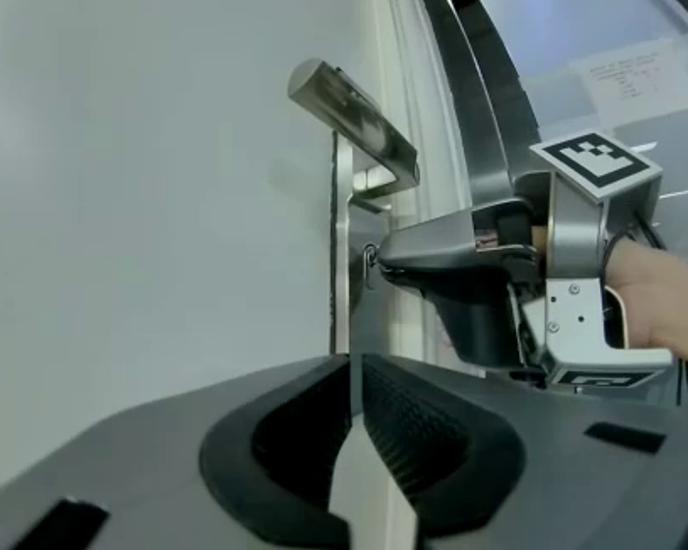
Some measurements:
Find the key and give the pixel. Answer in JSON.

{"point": [366, 257]}

